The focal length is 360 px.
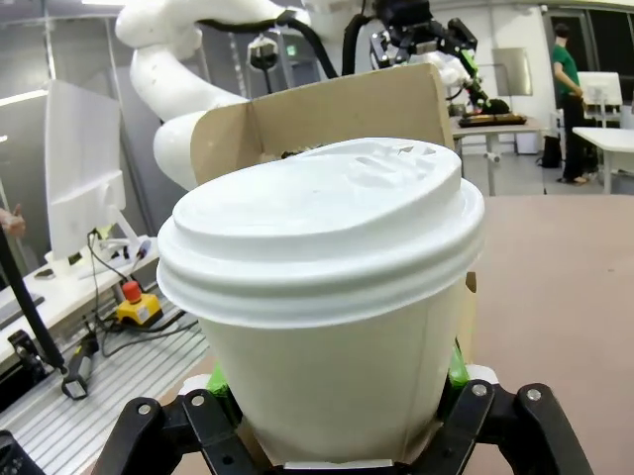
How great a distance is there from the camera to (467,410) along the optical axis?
3.34 inches

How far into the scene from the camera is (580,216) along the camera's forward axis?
0.482 meters

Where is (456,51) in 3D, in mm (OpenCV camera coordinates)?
(190, -265, 417)

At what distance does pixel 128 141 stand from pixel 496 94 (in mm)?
5323

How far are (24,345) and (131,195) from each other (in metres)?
2.885

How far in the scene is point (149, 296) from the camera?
0.763m

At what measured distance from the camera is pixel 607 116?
322.6cm

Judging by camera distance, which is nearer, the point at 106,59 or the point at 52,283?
the point at 52,283

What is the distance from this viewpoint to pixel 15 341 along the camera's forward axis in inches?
20.85

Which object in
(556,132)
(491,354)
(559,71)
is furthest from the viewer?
(556,132)

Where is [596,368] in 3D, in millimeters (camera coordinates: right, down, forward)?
(224, 98, 214)

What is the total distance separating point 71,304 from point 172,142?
45.7 cm

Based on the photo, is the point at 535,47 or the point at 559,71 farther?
the point at 535,47

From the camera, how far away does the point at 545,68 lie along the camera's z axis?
4460 millimetres

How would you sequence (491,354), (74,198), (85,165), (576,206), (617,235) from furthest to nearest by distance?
1. (85,165)
2. (74,198)
3. (576,206)
4. (617,235)
5. (491,354)

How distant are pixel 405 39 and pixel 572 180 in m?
4.040

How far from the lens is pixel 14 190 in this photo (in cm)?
195.1

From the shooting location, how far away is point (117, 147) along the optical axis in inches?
41.13

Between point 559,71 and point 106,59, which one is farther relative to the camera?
point 559,71

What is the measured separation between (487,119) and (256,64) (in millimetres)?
1401

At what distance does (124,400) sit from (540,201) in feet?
2.689

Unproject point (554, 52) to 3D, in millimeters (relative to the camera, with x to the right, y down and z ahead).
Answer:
(2558, -2085, 2872)

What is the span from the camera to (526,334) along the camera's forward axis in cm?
28.1
